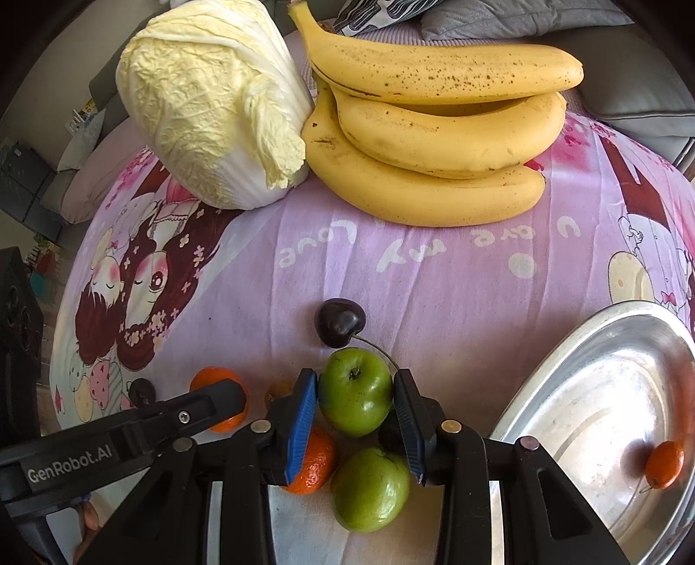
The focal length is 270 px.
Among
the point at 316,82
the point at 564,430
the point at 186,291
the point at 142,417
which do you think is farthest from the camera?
the point at 186,291

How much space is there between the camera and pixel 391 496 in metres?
0.092

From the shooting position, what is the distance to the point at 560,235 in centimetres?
13.7

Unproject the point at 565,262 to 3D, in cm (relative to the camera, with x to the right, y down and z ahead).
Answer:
(13.7, -2.8, 12.9)

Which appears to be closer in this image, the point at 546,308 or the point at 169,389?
the point at 546,308

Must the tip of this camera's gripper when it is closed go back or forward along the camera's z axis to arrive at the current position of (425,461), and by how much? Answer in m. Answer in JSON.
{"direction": "back", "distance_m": 0.061}

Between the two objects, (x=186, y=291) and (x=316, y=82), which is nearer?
(x=316, y=82)

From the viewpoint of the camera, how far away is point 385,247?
0.163m

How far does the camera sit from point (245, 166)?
0.427ft

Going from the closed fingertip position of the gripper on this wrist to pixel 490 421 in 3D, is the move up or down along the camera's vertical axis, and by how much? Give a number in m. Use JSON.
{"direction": "down", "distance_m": 0.025}

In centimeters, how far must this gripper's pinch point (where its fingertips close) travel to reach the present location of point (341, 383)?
2.3

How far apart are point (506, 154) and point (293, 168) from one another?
0.112 meters

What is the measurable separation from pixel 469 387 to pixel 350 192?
0.432 ft

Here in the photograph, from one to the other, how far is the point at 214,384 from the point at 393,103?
0.177 metres

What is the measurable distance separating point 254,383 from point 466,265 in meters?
0.149

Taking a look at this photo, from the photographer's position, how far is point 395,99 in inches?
4.34

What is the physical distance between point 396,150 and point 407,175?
0.89 inches

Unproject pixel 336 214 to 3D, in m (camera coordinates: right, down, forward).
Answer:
(-0.011, -0.063, 0.174)

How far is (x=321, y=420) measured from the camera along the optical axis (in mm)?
141

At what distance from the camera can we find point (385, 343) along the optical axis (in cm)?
14.6

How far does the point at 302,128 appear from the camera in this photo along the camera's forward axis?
140 mm

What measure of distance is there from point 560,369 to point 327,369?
0.370 feet

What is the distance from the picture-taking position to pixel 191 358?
17.3cm

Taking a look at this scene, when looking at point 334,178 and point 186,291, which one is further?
point 186,291

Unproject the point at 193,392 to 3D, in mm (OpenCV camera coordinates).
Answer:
(-74, 40, 104)

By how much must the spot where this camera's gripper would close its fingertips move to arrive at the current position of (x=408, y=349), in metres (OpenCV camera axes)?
(0.029, -0.013, 0.013)

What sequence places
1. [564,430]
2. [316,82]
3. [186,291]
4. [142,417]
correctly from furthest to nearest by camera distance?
[186,291], [316,82], [564,430], [142,417]
